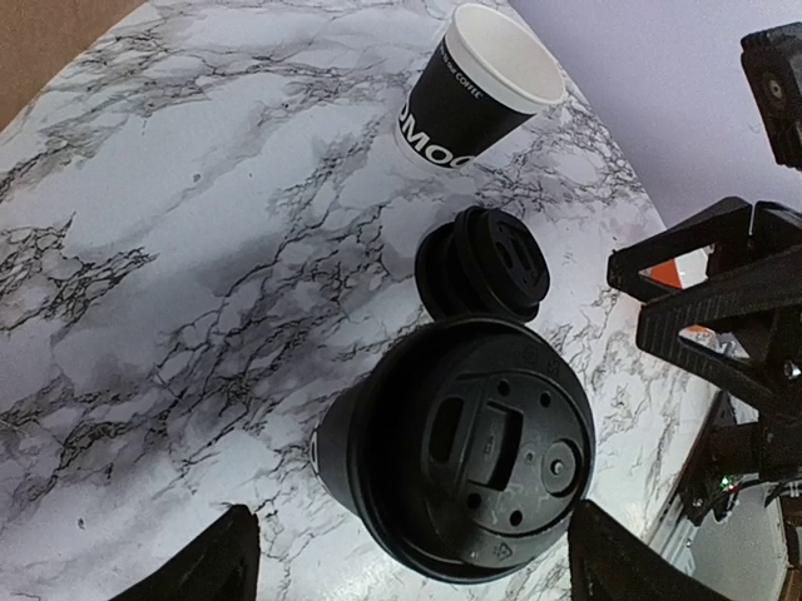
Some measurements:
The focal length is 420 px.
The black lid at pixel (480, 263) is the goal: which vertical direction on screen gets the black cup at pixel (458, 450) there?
Up
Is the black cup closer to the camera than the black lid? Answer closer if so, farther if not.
Closer
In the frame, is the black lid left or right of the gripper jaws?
Right
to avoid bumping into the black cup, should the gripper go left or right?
Left
